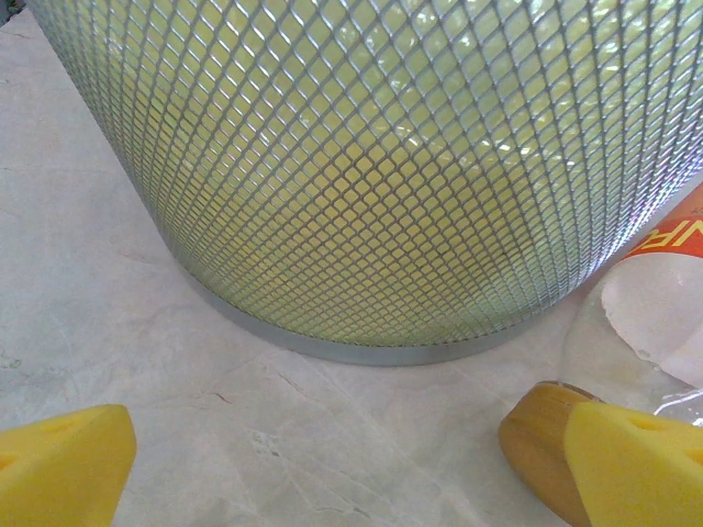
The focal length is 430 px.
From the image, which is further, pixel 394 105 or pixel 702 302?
pixel 702 302

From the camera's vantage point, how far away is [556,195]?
9.2 cm

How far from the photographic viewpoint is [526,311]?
0.15 metres

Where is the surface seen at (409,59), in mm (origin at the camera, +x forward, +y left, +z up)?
(68, -10, 32)

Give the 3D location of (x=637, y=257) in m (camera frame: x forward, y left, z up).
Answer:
(0.144, -0.099, 0.003)

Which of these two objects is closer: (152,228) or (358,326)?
(358,326)

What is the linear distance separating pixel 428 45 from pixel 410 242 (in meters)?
0.04

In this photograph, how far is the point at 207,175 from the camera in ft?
0.33

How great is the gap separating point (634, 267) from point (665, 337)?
0.03 metres

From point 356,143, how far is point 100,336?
0.14 m

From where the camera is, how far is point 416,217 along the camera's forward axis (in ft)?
0.31

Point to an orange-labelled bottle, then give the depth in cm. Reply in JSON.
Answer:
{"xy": [648, 309], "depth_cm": 14.9}

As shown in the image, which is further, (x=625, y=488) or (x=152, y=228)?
(x=152, y=228)

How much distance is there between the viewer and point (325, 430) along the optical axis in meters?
0.14

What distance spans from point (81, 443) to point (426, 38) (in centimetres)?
9.0

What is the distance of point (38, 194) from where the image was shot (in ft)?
0.67

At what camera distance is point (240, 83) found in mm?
77

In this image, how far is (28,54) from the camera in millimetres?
282
